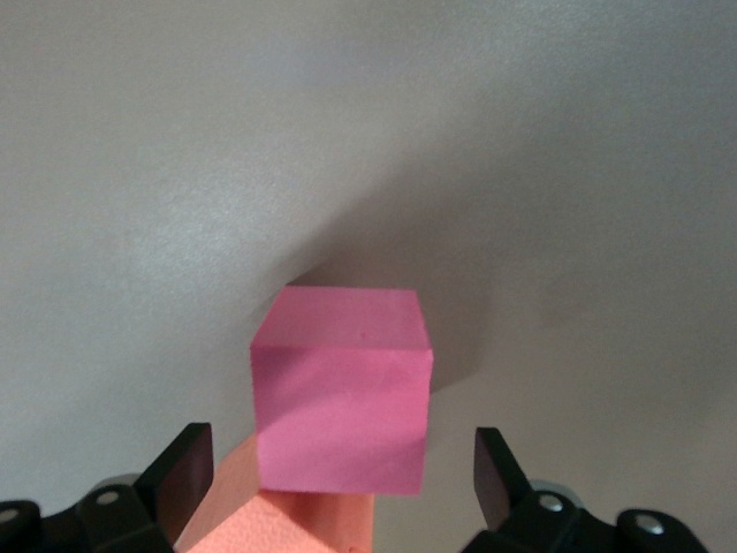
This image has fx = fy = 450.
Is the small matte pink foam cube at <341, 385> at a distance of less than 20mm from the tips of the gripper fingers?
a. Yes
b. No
b
